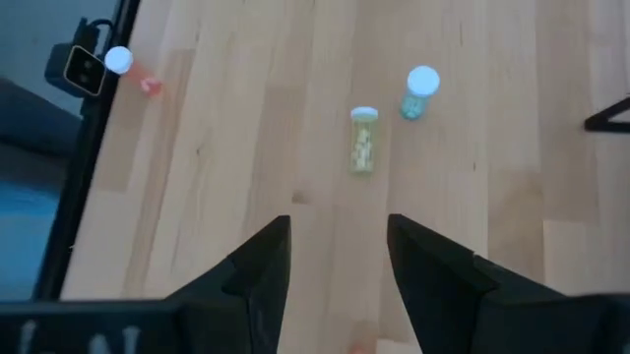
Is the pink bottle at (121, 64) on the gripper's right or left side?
left
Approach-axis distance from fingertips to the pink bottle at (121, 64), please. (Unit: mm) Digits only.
242
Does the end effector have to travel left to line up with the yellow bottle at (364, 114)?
no
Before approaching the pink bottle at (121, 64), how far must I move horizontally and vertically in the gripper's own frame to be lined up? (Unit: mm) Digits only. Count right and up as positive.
[-206, 50]
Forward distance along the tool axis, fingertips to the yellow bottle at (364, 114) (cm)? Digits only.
22.0
